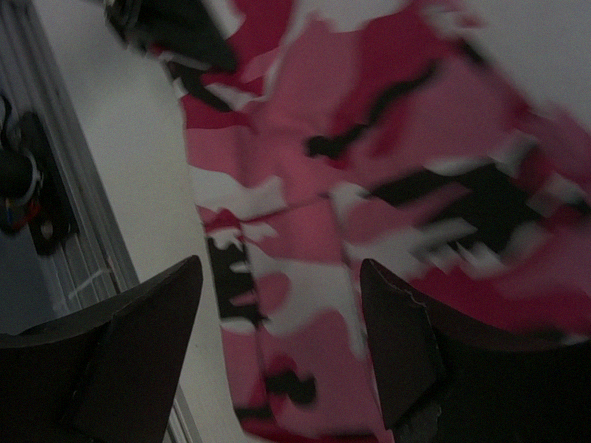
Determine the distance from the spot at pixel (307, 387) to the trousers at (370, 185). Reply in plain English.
They're about 0.141 metres apart.
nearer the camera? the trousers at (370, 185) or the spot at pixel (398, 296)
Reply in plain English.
The spot at pixel (398, 296) is closer.
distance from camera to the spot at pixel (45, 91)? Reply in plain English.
It's roughly 0.478 metres from the lens.
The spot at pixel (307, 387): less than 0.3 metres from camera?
yep
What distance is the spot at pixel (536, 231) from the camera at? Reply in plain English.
Around 0.209 metres.
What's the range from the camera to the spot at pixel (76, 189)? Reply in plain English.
Its depth is about 0.434 metres.
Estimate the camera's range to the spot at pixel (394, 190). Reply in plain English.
Looks like 0.245 metres.
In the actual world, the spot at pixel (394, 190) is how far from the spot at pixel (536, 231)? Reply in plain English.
~0.087 metres
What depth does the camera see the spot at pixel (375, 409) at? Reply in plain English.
That's 0.216 metres.
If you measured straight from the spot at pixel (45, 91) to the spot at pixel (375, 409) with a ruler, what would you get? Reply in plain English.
My estimate is 0.547 metres.
